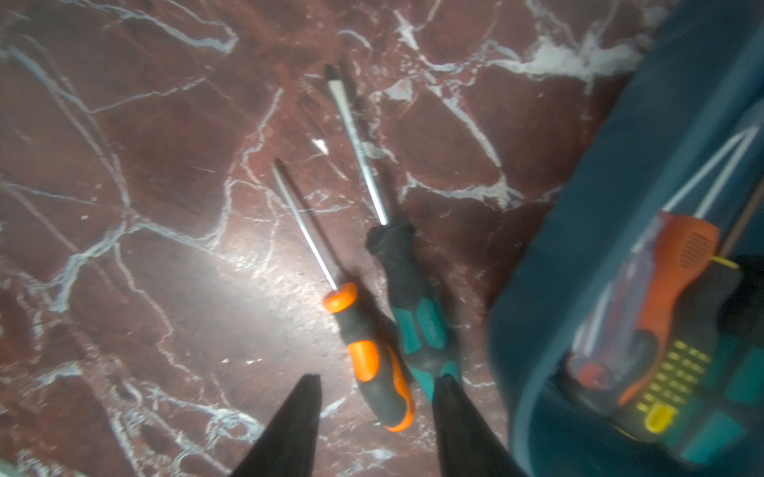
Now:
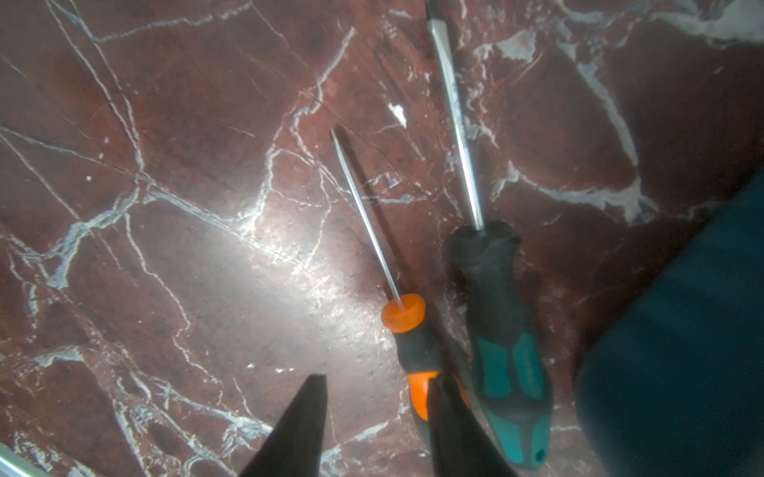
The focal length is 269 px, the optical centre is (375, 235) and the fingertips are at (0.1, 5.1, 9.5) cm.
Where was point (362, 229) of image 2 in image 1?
[302, 235]
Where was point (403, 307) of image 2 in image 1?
[339, 293]
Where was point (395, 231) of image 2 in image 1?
[329, 234]
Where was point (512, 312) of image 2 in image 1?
[413, 283]
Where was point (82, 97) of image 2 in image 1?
[78, 155]
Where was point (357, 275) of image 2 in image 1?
[305, 272]
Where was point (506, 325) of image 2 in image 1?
[409, 294]
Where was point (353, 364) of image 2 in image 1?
[310, 349]
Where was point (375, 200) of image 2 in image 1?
[311, 212]
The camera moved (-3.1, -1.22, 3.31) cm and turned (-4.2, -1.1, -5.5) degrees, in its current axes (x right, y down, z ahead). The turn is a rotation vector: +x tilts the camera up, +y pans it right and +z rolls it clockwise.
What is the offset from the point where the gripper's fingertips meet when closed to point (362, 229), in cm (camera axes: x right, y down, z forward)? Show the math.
Same point in image 1: (302, 235)
Lens distortion: small
Without the rotation = (302, 235) rotated by (4.2, 1.1, 5.5) degrees = (309, 209)
Parallax in x = 309 - 362 = -53 px
Pixels from centre = 309 - 375 = -66 px
Depth = (focal length * move right - pixels from centre * move ahead) / parallax = (269 * (-3.1) - (-66) * 3.31) / (-53) = (-833.9 - (-218.46)) / (-53) = -615.44 / (-53) = 11.6 cm
Right of the camera = (x - centre x) * depth / focal length = (362 - 375) * 11.6 / 269 = -0.6 cm
Down from the camera = (y - centre y) * depth / focal length = (229 - 235) * 11.6 / 269 = -0.3 cm
Offset = (right, down, depth) - fingertips = (-0.6, -0.3, 11.6) - (0.1, 5.1, 9.5) = (-0.7, -5.4, 2.1) cm
Between the fingers? no
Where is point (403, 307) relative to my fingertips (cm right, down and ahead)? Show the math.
Same point in image 1: (339, 293)
Lens distortion: small
Without the rotation = (339, 293) rotated by (4.2, 1.1, 5.5) degrees = (340, 269)
Parallax in x = 340 - 403 = -63 px
Pixels from centre = 340 - 375 = -35 px
Depth = (focal length * move right - pixels from centre * move ahead) / parallax = (269 * (-3.1) - (-35) * 3.31) / (-63) = (-833.9 - (-115.85)) / (-63) = -718.05 / (-63) = 11.4 cm
Right of the camera ~ 1.2 cm
Down from the camera ~ 2.9 cm
Offset = (right, down, depth) - fingertips = (1.2, 2.9, 11.4) - (0.1, 5.1, 9.5) = (1.1, -2.2, 1.9) cm
Between the fingers? no
